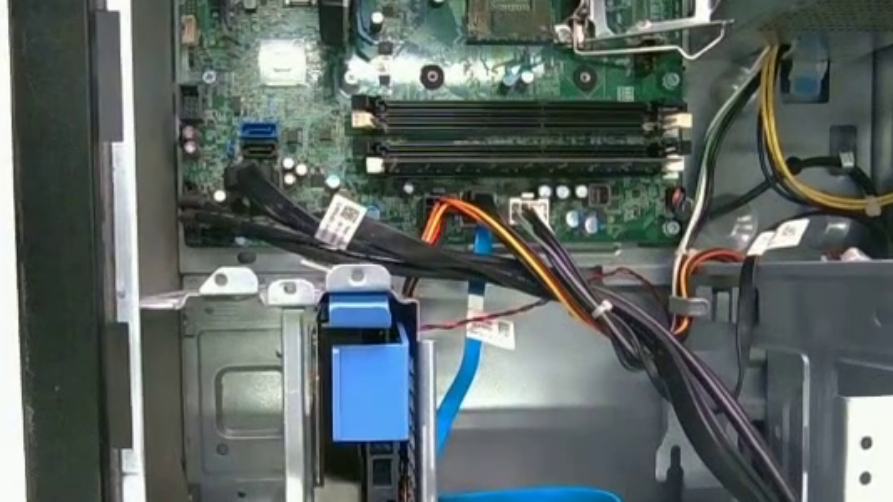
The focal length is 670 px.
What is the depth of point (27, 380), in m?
0.158
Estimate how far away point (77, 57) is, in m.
0.156
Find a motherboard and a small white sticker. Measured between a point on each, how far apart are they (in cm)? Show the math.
Motherboard: at (378, 51), depth ≈ 31.6 cm
Small white sticker: at (341, 221), depth ≈ 24.8 cm
Offset in the image plane ≈ 9.0 cm
Depth offset = 31.6 - 24.8 = 6.8 cm
Total distance = √(offset in the image plane² + depth offset²) = √(9.0² + 6.8²) = 11.3 cm
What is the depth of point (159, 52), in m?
0.279
